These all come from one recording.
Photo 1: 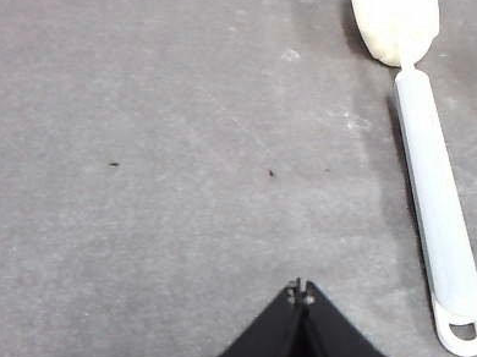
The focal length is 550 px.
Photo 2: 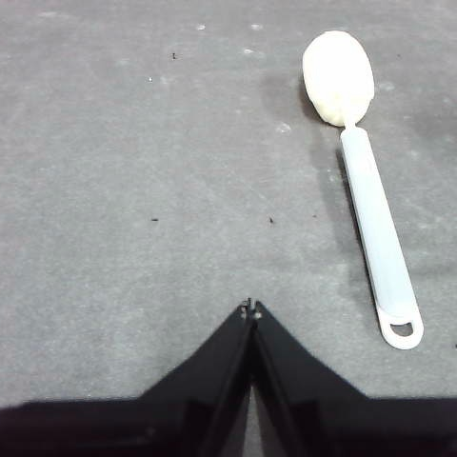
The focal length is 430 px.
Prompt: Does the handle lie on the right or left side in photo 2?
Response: right

